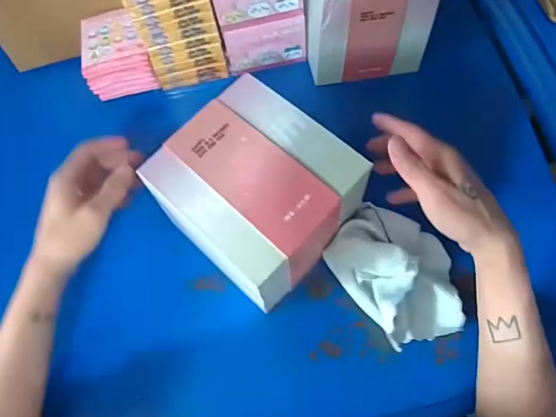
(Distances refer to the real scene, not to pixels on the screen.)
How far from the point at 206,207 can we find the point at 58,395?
29.8 cm

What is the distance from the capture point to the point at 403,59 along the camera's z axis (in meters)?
0.492

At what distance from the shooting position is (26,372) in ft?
1.140

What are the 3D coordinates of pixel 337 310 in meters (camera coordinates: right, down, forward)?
(0.058, 0.097, 0.431)

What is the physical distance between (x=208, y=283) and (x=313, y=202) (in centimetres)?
15.9

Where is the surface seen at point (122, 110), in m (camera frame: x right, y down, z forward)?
(-0.194, -0.122, 0.545)

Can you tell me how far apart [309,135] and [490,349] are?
0.242m

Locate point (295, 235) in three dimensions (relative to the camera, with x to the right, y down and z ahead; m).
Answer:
(0.013, 0.020, 0.336)

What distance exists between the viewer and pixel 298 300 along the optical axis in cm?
43.8

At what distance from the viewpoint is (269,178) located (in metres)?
0.352

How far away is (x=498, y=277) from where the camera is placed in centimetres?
33.9

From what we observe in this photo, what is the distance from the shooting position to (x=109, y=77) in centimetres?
48.4

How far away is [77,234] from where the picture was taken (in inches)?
14.32

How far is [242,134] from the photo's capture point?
0.368 m

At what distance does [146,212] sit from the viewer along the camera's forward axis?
0.454 metres
